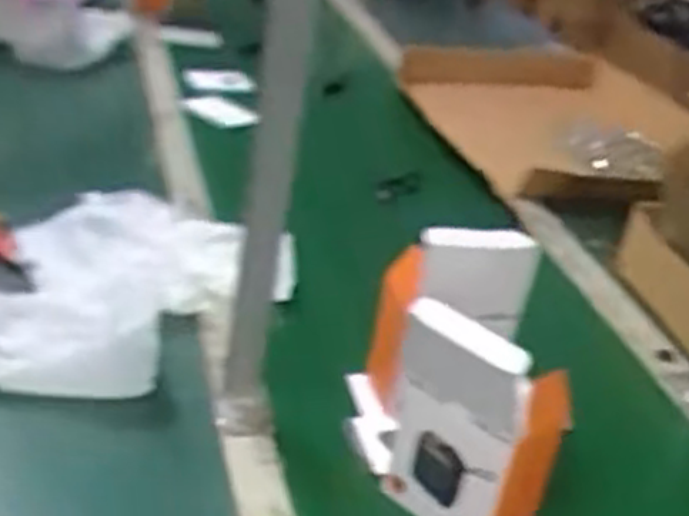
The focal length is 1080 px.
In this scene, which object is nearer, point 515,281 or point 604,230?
point 515,281

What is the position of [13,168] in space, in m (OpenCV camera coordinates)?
(-0.503, -0.135, 1.619)

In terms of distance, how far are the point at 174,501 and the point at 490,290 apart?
297 millimetres

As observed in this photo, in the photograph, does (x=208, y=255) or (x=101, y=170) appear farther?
(x=101, y=170)

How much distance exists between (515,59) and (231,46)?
484mm

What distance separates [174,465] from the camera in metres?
0.78

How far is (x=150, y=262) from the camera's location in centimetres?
99.5

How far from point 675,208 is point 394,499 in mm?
516

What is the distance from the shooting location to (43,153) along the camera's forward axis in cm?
158.9

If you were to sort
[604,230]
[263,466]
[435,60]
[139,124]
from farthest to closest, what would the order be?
[435,60] > [139,124] > [604,230] > [263,466]

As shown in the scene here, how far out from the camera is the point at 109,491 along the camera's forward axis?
0.74 meters

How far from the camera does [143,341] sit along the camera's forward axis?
0.82 m

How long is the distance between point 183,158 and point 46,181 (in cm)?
23.7

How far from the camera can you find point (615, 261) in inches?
48.01

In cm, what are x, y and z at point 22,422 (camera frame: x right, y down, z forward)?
(-24.4, 12.4, 79.6)

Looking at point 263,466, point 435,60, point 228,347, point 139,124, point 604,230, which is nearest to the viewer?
point 263,466

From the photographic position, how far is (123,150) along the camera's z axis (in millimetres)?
1531

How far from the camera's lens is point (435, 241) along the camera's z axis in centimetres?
84.4

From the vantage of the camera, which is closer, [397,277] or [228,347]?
[397,277]

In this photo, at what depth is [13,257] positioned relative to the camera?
98.7 cm

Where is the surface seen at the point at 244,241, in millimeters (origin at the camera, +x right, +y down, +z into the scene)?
(-97, -16, 1036)

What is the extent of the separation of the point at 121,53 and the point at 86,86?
71 mm

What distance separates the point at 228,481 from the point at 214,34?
1222mm
